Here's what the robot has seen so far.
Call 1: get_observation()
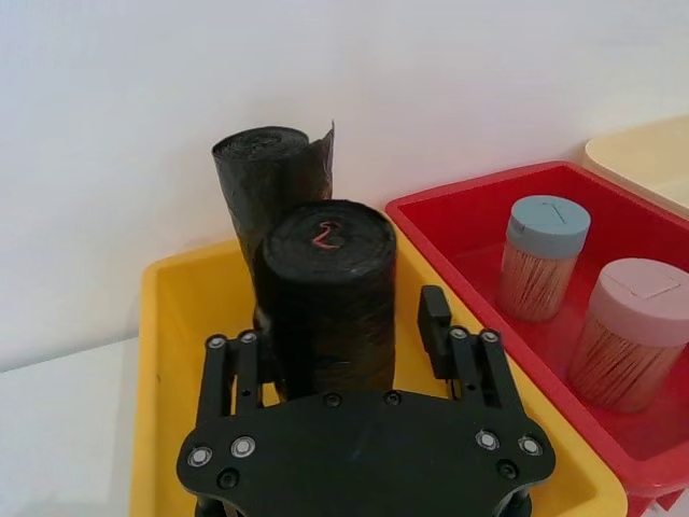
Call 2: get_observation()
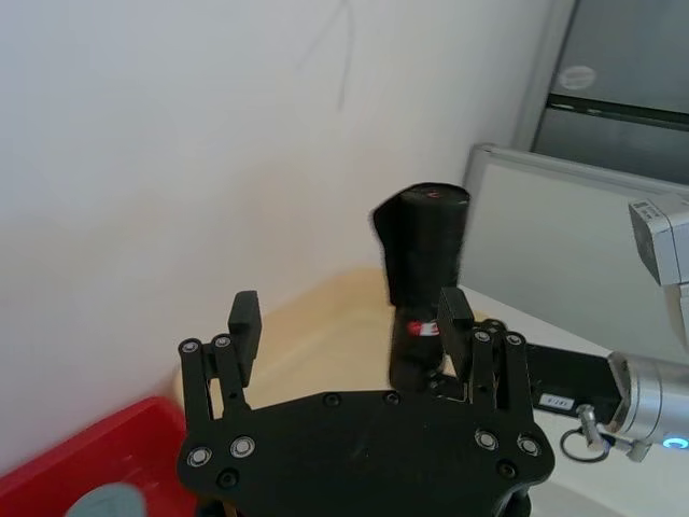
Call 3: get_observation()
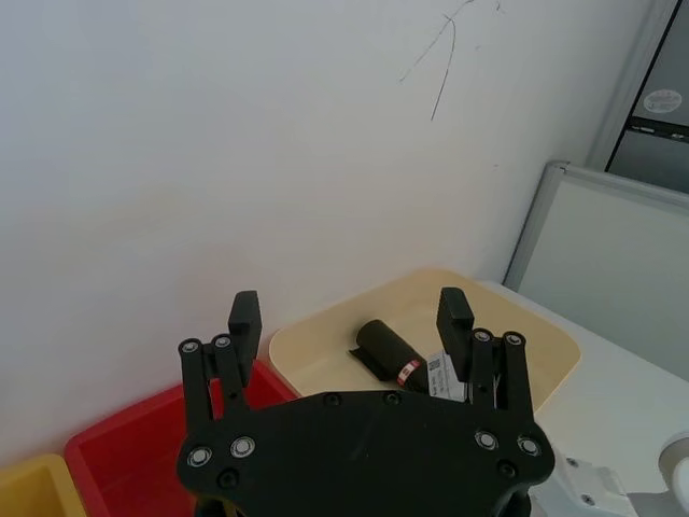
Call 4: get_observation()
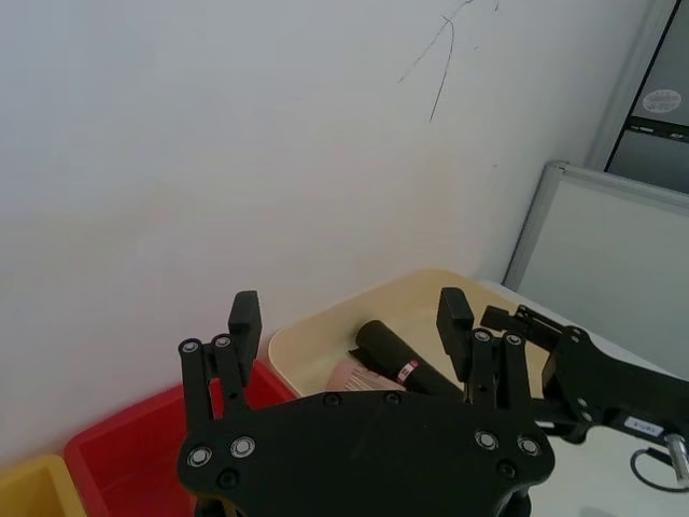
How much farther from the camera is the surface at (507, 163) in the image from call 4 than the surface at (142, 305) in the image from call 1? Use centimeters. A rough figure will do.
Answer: 46 cm
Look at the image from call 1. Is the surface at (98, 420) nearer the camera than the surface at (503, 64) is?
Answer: yes
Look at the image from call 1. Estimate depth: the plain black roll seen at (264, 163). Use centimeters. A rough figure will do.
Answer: 19 cm
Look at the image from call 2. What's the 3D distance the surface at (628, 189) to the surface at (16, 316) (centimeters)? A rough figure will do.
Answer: 83 cm
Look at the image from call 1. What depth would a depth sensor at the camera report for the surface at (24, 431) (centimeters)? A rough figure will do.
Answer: 28 cm
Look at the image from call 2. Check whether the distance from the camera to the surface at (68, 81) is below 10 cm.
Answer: no
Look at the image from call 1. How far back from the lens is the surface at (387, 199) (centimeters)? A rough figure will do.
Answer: 36 cm
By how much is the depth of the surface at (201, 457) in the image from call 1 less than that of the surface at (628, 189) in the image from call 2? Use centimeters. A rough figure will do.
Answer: 61 cm
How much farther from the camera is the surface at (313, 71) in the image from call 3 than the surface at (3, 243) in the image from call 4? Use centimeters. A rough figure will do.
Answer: 11 cm
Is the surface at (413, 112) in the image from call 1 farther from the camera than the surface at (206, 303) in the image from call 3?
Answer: no
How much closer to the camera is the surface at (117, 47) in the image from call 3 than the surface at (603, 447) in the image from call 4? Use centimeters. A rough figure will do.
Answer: 24 cm
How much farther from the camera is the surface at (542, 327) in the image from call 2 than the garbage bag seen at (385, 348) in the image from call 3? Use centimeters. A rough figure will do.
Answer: 14 cm
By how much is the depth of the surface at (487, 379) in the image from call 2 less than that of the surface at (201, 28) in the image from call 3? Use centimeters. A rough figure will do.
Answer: 15 cm
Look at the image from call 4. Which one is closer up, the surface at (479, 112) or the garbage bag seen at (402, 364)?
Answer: the garbage bag seen at (402, 364)
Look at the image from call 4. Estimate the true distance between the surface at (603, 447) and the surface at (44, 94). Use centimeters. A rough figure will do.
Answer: 63 cm
